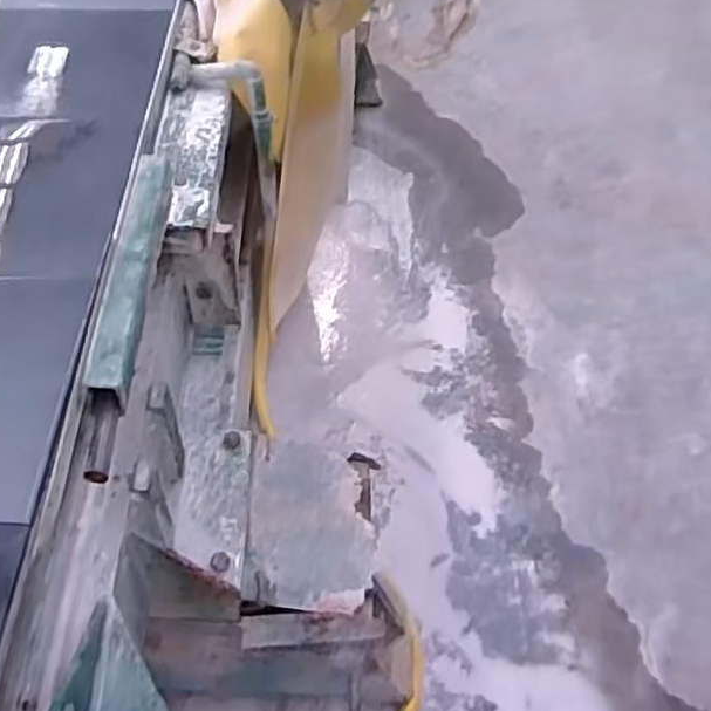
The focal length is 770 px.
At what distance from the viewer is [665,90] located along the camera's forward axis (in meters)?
2.272

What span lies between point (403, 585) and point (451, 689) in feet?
0.619

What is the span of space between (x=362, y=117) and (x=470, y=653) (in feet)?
4.809

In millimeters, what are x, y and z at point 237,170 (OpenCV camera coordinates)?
(-227, -352, 1432)

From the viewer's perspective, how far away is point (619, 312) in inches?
71.80

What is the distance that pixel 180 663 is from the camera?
3.527 ft

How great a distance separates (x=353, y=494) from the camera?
3.745 ft

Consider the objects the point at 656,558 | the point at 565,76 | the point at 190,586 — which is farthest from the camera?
the point at 565,76

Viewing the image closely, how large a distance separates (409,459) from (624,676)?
1.682ft

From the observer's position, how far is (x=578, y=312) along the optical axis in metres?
1.822

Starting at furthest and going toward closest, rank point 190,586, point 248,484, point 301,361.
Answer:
point 301,361
point 248,484
point 190,586

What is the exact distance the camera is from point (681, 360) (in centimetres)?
175.4

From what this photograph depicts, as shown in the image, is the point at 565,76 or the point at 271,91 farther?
the point at 565,76

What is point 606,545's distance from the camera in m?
1.528

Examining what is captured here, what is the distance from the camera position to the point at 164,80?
44.69 inches

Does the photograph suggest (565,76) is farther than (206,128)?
Yes

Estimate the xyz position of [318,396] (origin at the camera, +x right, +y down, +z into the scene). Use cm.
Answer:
(-8.4, 8.5, 163.6)

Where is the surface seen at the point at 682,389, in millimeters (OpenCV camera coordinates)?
(682, 69, 1711)

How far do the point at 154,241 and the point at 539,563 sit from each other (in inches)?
37.38

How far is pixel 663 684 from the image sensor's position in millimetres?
1375

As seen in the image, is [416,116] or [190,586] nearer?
[190,586]

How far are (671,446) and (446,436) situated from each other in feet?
1.469

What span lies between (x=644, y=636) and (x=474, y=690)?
32.2 centimetres
